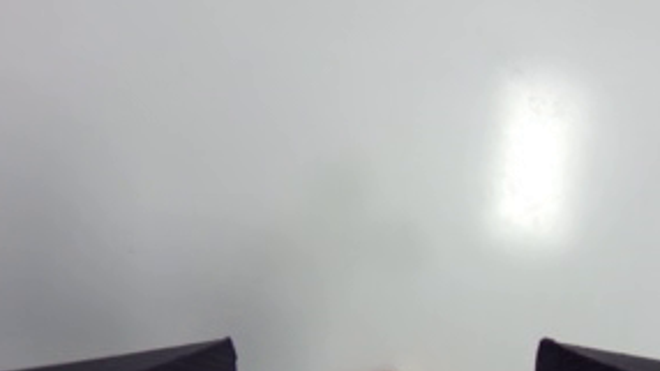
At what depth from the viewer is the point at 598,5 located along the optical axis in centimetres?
24.1

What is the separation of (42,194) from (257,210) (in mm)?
116

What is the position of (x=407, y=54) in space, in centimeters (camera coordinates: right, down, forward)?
(3.6, -6.3, 24.1)

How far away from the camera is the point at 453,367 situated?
24.1cm

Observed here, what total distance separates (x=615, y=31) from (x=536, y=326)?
16.2cm

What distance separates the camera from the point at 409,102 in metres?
0.241

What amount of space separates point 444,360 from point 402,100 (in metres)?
0.127

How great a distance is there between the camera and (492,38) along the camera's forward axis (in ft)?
0.791

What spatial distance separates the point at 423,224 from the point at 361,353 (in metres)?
0.069

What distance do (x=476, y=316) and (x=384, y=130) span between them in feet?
0.328

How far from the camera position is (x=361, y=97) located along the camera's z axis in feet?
0.793

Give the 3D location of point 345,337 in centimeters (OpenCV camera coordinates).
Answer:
(0.6, 7.2, 24.1)

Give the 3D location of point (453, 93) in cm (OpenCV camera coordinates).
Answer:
(5.8, -4.4, 24.1)

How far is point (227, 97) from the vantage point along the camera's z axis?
0.242m

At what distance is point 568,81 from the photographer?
241 mm

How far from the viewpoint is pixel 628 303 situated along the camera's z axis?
24.0 centimetres

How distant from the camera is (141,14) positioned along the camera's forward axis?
243 mm
